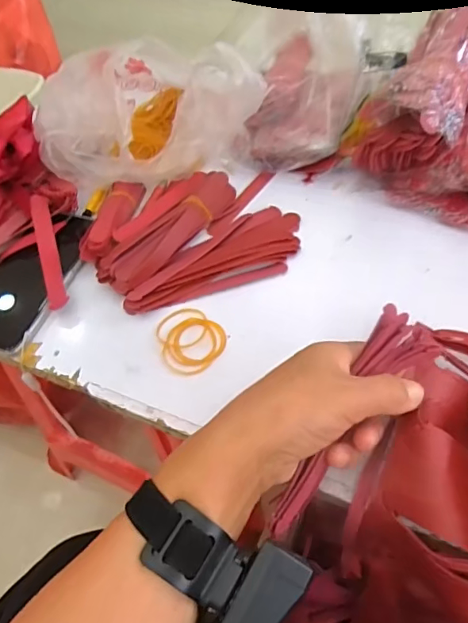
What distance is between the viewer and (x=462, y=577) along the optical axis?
301 mm

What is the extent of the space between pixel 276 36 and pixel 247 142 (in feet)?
0.41

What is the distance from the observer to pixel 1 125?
1.624ft

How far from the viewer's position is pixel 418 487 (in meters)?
0.31

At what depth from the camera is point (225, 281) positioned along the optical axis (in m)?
0.46

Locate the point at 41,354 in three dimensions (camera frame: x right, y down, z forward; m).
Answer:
(-0.165, 0.037, 0.429)

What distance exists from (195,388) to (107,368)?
0.08 metres

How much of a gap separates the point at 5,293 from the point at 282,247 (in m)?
0.27

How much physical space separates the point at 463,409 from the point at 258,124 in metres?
0.34

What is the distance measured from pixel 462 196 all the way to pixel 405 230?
0.199ft

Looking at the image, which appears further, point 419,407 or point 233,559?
point 419,407

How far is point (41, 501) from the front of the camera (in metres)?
0.87

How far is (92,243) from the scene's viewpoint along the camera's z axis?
1.513 ft

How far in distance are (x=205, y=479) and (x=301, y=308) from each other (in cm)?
20.8

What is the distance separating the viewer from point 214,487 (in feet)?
0.88

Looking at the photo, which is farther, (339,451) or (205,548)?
(339,451)

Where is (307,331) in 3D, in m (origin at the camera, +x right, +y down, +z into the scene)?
(0.063, 0.017, 0.428)

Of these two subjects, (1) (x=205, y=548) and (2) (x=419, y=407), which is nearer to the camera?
(1) (x=205, y=548)

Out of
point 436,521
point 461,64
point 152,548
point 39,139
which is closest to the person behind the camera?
point 152,548

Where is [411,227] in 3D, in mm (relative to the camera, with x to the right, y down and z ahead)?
(169, -80, 477)

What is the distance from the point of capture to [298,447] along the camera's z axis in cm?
28.6

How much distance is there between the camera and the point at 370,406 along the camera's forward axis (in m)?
0.30

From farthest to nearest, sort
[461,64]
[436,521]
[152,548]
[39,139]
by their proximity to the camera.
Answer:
[39,139] → [461,64] → [436,521] → [152,548]
